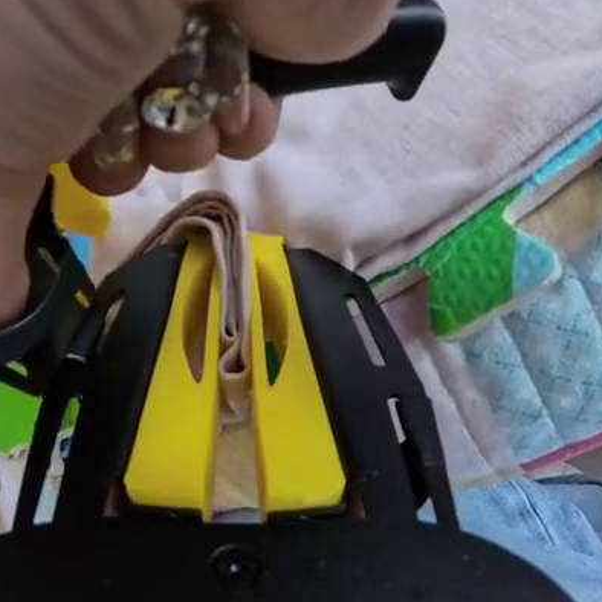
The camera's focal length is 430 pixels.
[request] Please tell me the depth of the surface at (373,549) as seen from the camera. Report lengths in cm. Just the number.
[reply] 5
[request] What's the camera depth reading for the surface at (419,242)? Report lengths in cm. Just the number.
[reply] 21
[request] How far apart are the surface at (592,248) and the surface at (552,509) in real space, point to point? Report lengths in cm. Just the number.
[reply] 22
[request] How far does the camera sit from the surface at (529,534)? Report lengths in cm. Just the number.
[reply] 27
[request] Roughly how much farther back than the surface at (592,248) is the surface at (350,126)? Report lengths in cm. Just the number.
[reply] 7
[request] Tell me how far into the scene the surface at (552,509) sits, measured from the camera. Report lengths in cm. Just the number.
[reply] 28
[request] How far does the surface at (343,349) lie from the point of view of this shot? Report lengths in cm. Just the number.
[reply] 9
